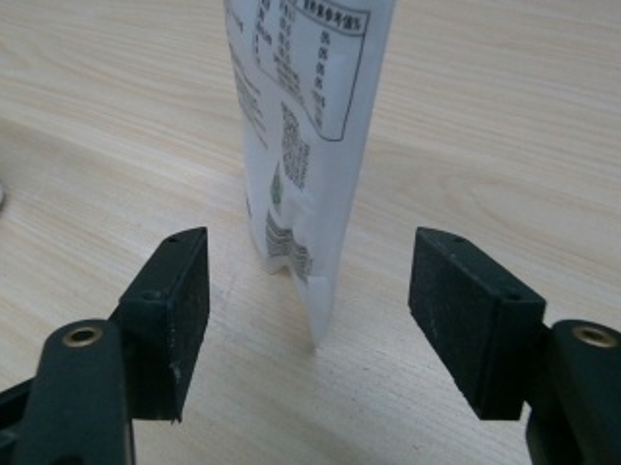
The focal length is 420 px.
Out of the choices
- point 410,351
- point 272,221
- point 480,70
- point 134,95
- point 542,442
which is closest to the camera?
point 542,442

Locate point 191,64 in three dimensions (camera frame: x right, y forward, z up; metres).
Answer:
(-0.080, 0.277, 0.113)

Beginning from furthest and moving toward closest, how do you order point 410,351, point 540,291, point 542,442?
point 540,291
point 410,351
point 542,442

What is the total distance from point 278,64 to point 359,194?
4.53 inches

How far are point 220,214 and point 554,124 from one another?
194mm

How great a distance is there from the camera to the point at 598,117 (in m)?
0.255

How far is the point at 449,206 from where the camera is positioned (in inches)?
8.02

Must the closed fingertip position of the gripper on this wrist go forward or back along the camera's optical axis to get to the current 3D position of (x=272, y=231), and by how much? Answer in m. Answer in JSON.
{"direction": "forward", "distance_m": 0.026}

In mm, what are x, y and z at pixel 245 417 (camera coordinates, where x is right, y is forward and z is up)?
(-22, 138, -61)

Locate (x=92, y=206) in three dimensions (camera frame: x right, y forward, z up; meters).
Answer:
(-0.104, 0.193, 0.013)

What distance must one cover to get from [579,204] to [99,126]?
0.252 metres

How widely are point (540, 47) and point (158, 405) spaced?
34.2 centimetres

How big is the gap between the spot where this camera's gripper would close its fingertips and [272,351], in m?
0.056

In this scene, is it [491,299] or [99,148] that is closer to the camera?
[491,299]

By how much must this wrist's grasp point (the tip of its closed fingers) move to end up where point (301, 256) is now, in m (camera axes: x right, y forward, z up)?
(-0.002, 0.019, -0.001)

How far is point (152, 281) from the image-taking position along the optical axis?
0.073m

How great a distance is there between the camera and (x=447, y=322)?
8.8 centimetres

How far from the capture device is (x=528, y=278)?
181 mm

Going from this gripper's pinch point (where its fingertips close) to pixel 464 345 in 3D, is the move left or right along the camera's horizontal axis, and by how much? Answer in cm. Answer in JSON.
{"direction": "right", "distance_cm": 3.0}

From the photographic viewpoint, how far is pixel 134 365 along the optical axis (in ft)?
0.223

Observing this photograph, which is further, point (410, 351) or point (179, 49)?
point (179, 49)

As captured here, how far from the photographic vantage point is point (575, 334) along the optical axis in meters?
0.070

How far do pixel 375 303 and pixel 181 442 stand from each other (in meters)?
0.086

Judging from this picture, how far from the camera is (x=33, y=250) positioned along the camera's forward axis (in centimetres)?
17.6

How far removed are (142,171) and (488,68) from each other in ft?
0.752

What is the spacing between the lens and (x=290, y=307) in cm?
16.6

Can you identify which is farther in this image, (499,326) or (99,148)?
(99,148)
